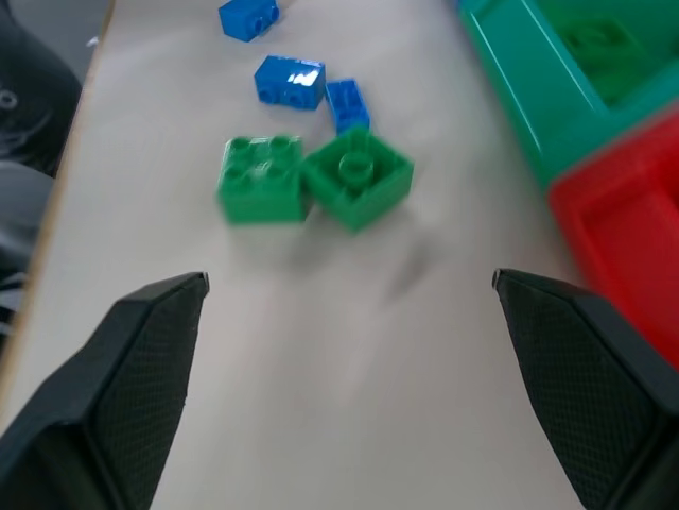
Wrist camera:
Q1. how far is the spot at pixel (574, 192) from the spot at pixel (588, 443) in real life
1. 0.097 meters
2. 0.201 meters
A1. 1

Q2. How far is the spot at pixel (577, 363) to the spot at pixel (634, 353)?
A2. 0.009 meters

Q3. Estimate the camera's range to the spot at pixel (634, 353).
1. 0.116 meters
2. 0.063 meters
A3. 2

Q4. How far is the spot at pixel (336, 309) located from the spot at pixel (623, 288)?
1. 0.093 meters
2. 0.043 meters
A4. 1

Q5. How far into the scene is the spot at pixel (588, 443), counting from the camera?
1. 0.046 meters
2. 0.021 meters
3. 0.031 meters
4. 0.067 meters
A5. 4

